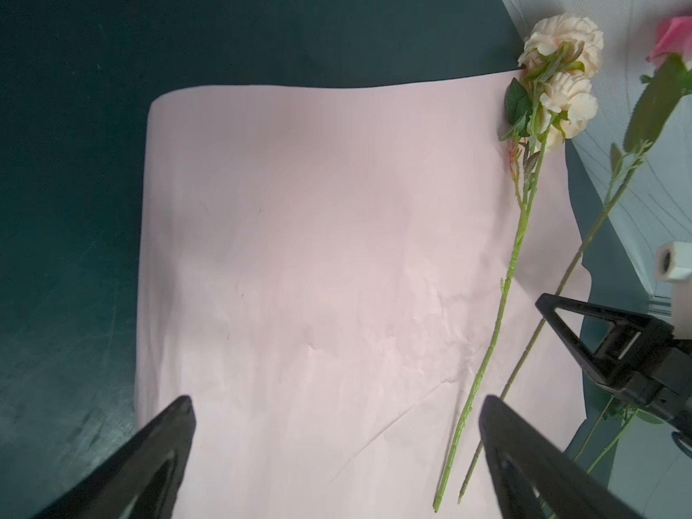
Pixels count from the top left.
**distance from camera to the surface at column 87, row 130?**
5.4 inches

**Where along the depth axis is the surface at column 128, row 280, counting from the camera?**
5.9 inches

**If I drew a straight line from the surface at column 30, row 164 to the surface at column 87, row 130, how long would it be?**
1.1 inches

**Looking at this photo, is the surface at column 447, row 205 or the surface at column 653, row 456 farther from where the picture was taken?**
The surface at column 653, row 456

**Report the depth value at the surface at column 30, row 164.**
5.0 inches

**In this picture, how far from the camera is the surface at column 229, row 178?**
6.7 inches

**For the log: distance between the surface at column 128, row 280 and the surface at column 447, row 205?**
9.9 inches

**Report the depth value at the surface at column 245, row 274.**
7.1 inches

